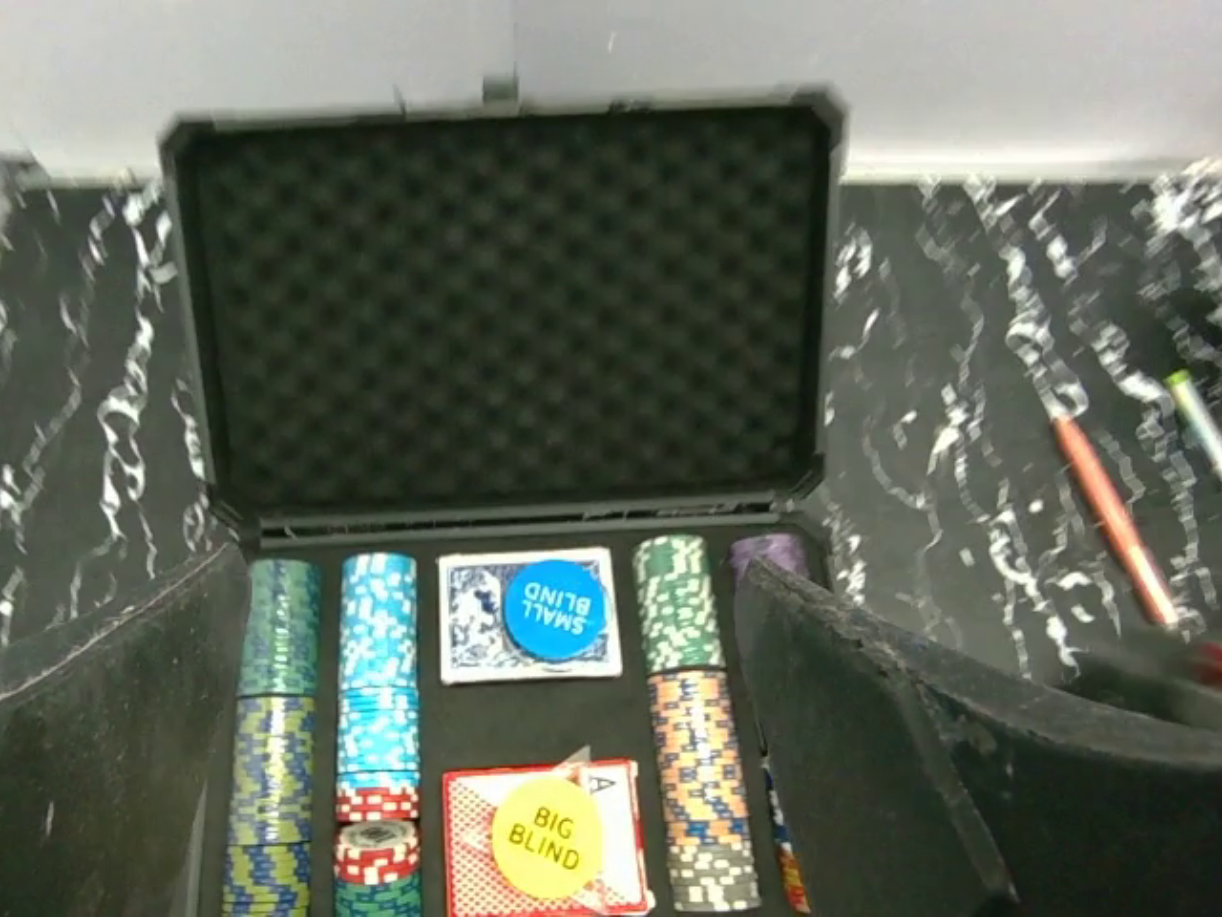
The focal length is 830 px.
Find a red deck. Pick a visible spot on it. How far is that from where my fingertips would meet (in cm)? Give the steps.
Where the fingertips would meet: pixel (485, 565), depth ~ 14.9 cm
Red deck: pixel (468, 870), depth ~ 37.5 cm
Forward = object depth - fingertip depth = 37.5 - 14.9 = 22.6 cm
Right of the fingertips ~ -1.1 cm
Down from the fingertips ~ 16.6 cm
Straight-line distance = sqrt(forward**2 + right**2 + down**2) = sqrt(22.6**2 + (-1.1)**2 + 16.6**2) = 28.1 cm
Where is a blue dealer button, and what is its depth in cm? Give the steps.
Pixel: (550, 608)
Opposite edges: (503, 612), (606, 612)
Span in pixels = 606 - 503 = 103 px
Actual span ~ 5.1 cm
Depth = focal length * actual span / span in pixels = 830 * 5.1 / 103 = 41.1 cm
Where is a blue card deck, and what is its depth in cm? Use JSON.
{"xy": [478, 621], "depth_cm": 42.2}
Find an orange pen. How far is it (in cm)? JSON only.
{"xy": [1108, 516], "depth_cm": 49.3}
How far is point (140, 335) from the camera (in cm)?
56.0
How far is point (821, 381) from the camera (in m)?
0.44
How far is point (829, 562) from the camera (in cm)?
43.8
